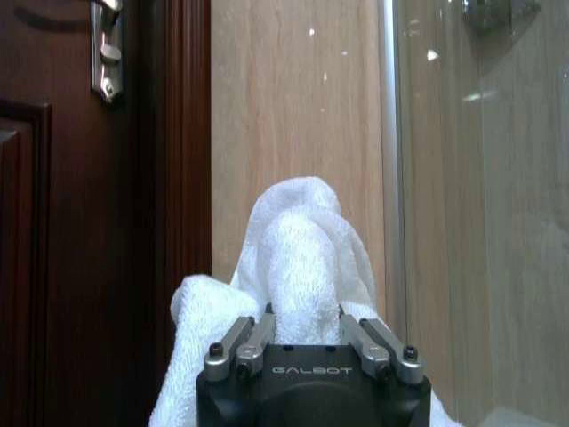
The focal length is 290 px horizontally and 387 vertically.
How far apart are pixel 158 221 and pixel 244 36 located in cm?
28.6

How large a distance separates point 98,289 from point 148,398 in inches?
5.80

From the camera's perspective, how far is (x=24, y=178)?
0.399 metres

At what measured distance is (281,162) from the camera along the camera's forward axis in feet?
1.825

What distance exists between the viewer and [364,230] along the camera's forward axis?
70.2cm

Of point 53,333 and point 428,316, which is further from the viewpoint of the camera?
point 428,316

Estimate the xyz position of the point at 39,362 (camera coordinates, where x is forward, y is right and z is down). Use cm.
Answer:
(40.2, -34.5, 15.1)

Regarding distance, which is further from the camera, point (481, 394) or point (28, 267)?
point (481, 394)

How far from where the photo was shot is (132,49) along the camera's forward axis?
1.585 feet

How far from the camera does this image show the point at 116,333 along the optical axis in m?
0.456

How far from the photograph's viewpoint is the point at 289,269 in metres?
0.192

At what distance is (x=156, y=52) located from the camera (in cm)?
44.9

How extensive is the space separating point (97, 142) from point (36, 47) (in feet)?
0.383

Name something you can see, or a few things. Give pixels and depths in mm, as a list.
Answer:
- towel [297,268]: 191 mm

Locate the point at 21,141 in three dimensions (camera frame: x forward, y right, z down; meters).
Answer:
(0.398, -0.366, -0.077)

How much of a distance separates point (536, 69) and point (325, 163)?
1.389 ft

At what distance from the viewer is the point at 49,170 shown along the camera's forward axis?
41.5 cm

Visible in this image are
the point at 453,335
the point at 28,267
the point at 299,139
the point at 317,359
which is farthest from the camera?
the point at 453,335
